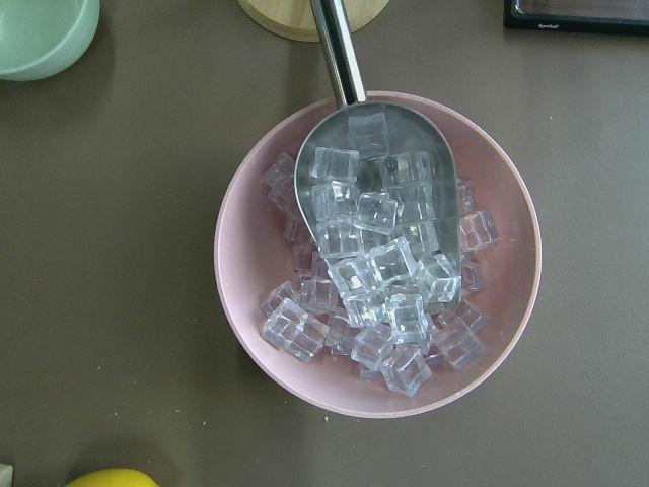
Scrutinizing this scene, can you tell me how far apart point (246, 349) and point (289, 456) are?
14.3 cm

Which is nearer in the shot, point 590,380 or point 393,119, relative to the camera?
point 393,119

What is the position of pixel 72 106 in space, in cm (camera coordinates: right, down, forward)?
(-21.6, -11.6, 40.0)

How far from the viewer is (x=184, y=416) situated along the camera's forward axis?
0.383 m

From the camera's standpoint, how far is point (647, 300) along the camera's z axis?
38.0cm

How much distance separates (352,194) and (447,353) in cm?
12.2

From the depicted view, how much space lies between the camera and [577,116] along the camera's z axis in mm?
390

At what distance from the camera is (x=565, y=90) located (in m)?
0.392

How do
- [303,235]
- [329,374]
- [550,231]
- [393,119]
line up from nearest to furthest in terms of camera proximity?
[393,119], [329,374], [303,235], [550,231]

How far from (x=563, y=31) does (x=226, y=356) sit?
0.392 m

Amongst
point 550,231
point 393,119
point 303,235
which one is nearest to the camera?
point 393,119

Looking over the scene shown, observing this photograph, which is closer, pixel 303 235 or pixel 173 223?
pixel 303 235

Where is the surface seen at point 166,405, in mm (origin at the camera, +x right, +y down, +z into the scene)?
(-130, 134, 384)

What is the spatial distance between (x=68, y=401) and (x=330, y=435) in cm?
21.8

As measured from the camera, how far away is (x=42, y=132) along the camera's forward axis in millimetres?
399

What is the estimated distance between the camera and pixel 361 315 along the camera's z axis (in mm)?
300

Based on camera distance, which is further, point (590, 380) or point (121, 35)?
point (121, 35)

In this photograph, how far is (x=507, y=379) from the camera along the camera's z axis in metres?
0.379

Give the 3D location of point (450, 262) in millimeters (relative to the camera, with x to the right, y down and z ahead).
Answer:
(79, 13, 295)

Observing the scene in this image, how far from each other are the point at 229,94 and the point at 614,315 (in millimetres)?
367

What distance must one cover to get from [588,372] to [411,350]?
0.178m

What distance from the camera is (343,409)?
0.936 ft

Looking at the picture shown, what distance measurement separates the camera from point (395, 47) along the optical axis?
39.8cm
